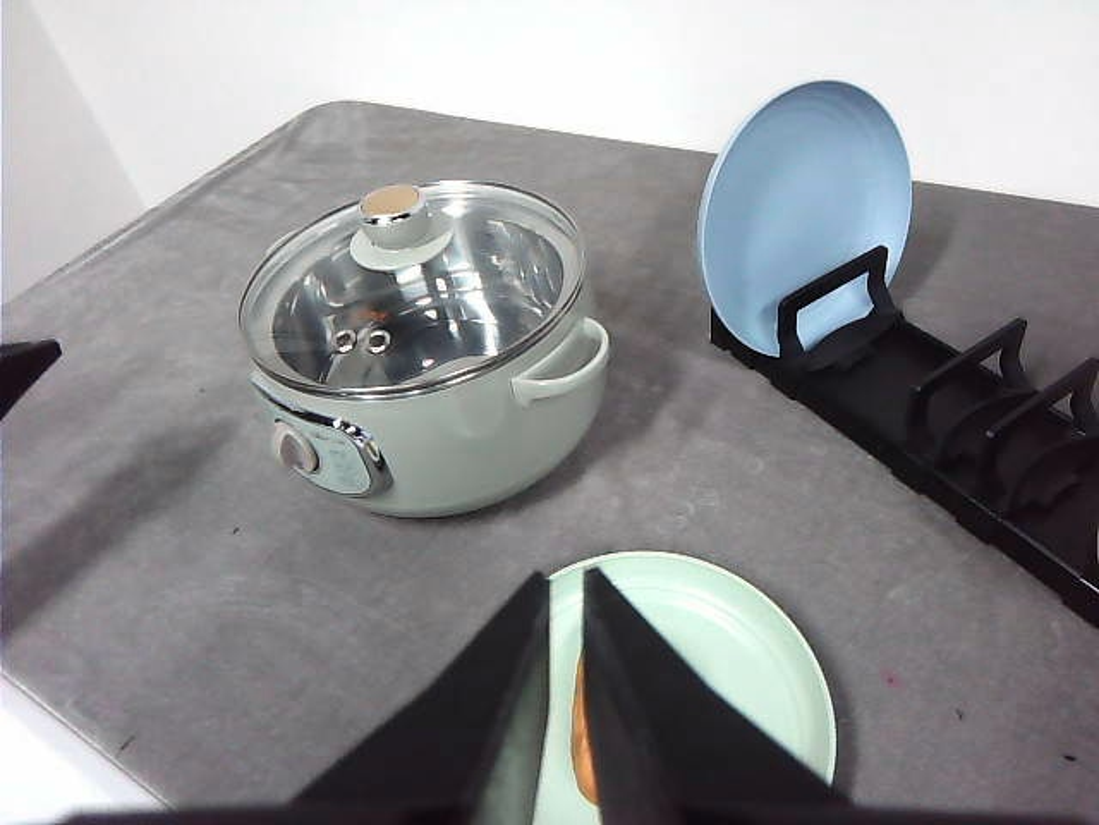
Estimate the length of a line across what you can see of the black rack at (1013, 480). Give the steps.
True size ≈ 12.6 cm
Opposite edges: (898, 476), (1013, 320)
Size in the image = √((1013 - 898)² + (476 - 320)²) = 194 px
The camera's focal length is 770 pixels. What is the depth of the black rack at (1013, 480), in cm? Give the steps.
Depth = focal length · true size / size in the image = 770 · 12.6 / 194 = 50.0 cm
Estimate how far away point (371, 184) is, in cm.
92.5
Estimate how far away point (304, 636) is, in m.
0.505
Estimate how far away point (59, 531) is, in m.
0.597
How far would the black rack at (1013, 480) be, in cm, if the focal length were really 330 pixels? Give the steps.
Depth = focal length · true size / size in the image = 330 · 12.6 / 194 = 21.4 cm
